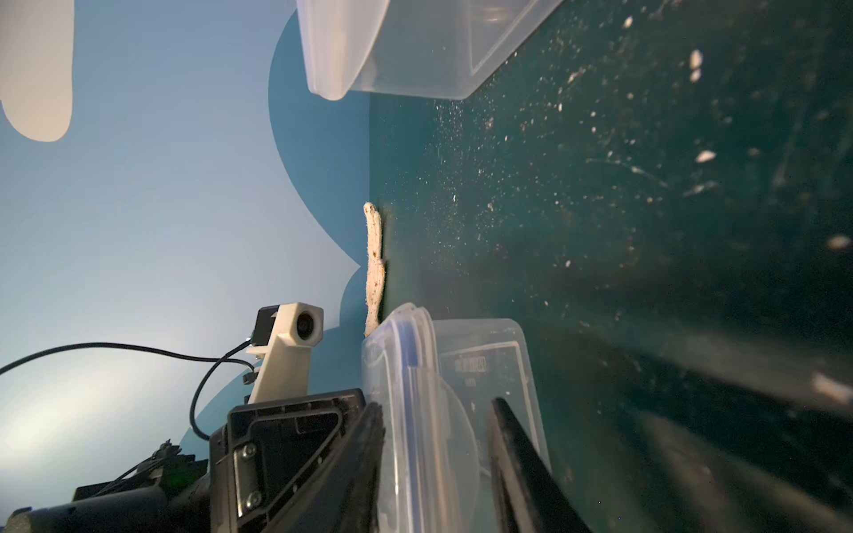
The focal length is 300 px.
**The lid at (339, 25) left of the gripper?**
yes

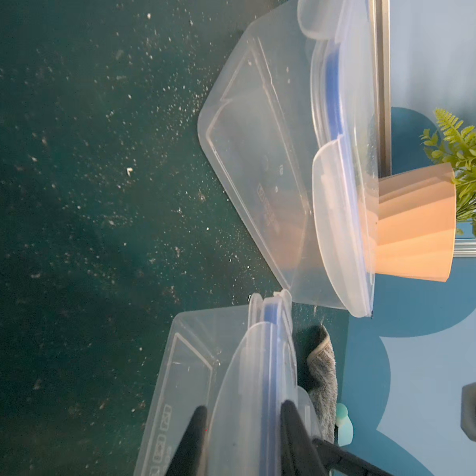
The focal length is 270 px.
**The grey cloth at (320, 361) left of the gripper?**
no

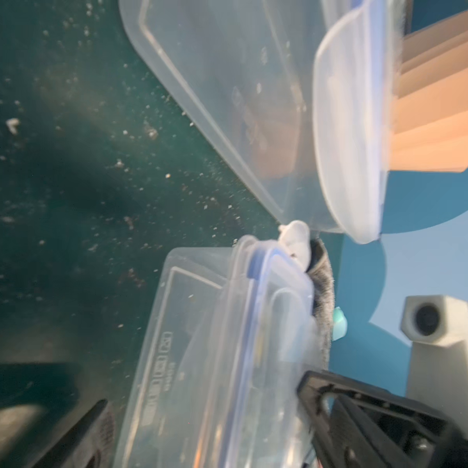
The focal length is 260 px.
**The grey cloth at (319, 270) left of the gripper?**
no

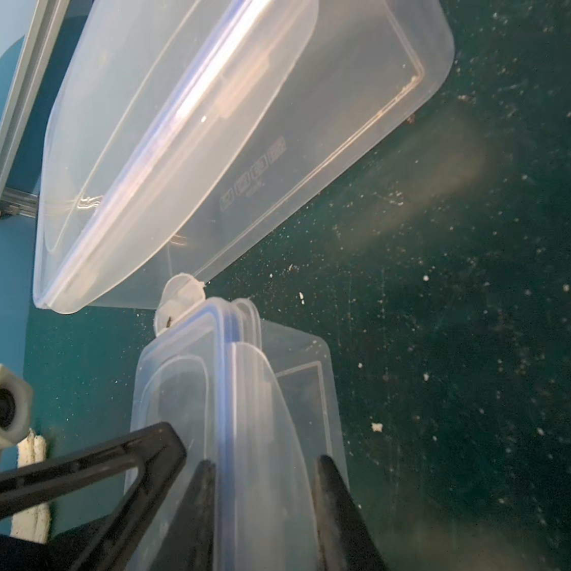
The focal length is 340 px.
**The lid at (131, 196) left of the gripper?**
yes

